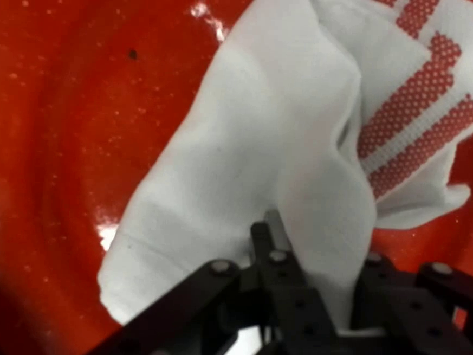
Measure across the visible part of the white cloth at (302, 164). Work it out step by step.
Real span ~ 10.2 cm
Endpoints: (194, 101), (410, 228)
Span in the image = sqrt((410 - 194)**2 + (228 - 101)**2) = 251 px
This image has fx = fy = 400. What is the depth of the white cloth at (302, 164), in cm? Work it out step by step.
Distance from the camera = focal length * real span / span in the image = 400 * 10.2 / 251 = 16.3 cm
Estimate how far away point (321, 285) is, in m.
0.119
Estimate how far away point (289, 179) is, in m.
0.144
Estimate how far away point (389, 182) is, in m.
0.147
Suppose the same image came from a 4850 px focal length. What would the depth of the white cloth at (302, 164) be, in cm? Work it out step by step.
Distance from the camera = focal length * real span / span in the image = 4850 * 10.2 / 251 = 197.1 cm
